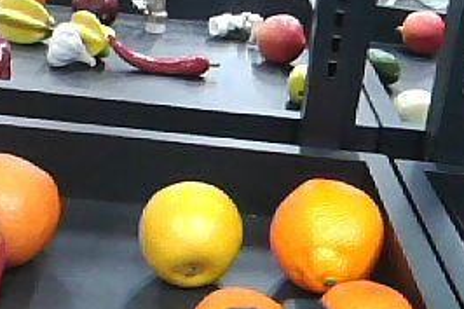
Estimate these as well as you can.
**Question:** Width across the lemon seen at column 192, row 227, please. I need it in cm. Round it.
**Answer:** 8

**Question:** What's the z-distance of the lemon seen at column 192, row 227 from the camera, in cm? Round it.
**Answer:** 66

